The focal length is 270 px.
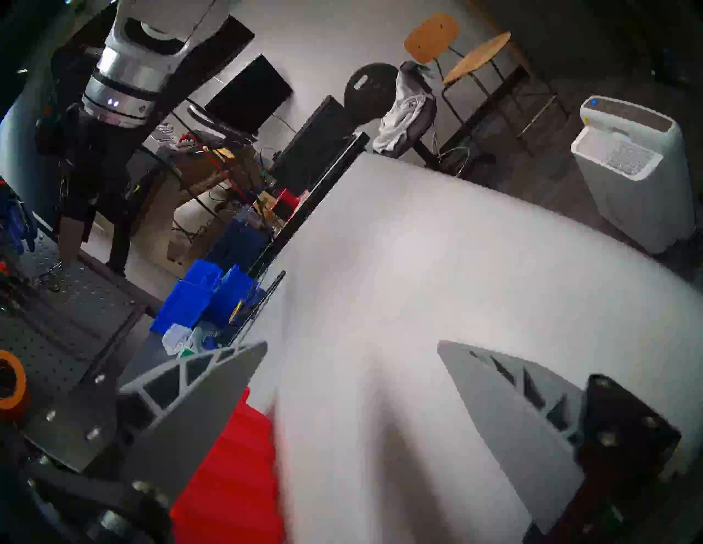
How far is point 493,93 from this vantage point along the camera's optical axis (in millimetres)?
2045

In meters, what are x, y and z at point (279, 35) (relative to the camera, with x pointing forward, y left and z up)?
(1.717, 0.535, 1.789)

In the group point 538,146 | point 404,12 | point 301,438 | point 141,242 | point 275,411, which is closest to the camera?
point 301,438

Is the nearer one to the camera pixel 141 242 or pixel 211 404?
pixel 211 404

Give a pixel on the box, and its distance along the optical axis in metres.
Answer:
[237, 474], 0.154 metres

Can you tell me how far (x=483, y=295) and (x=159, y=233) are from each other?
3.353ft

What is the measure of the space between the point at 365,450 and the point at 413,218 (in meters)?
0.190

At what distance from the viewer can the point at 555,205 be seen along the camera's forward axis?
3.583 ft

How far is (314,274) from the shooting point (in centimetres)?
37.3

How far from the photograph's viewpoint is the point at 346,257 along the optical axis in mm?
318

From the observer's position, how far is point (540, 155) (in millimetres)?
1329

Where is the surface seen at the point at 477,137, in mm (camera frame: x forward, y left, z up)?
(1986, -1009, 1082)

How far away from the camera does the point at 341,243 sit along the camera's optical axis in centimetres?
35.6

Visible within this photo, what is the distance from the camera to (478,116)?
6.892 feet

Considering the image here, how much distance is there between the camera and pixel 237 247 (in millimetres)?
874

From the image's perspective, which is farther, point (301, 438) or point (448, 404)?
point (301, 438)

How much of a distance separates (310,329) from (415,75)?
164.6cm

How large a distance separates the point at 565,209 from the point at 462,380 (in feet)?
4.411
